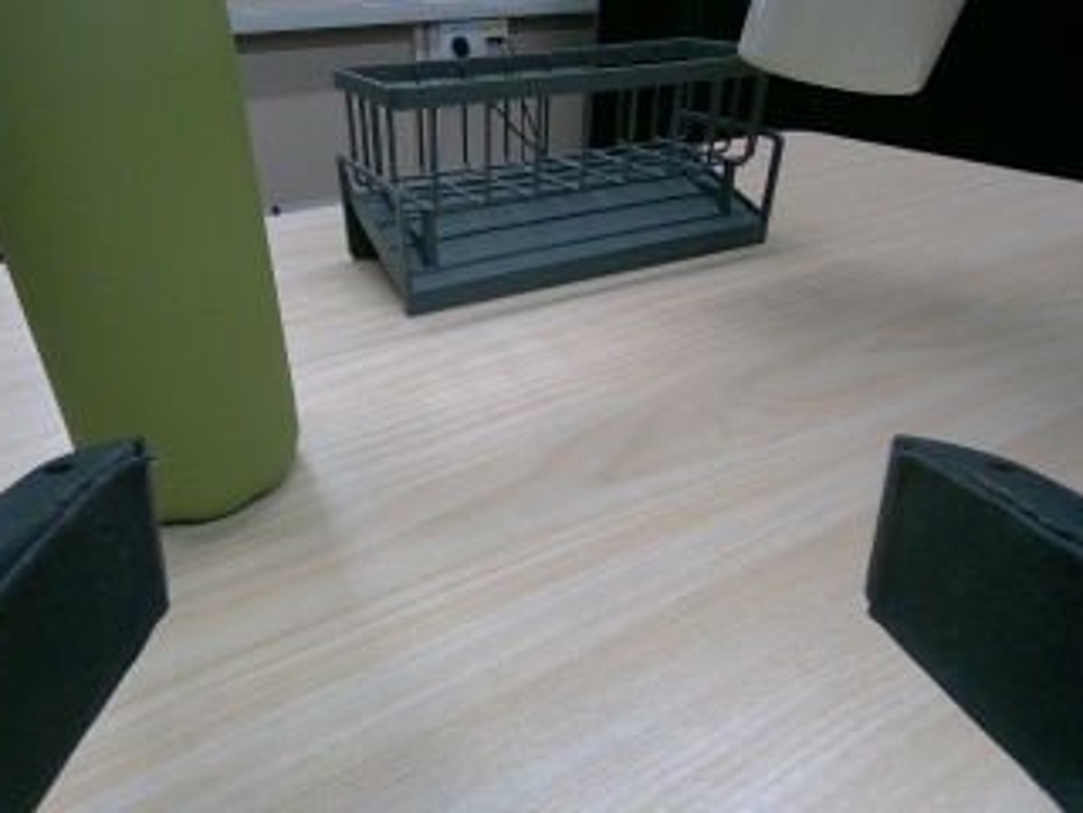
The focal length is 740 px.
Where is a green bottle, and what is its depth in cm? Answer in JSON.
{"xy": [89, 89], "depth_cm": 16.3}
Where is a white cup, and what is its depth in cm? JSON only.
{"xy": [857, 45], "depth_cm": 28.1}
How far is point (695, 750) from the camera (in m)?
0.160
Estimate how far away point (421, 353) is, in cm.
32.6
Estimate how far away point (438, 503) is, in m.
0.236
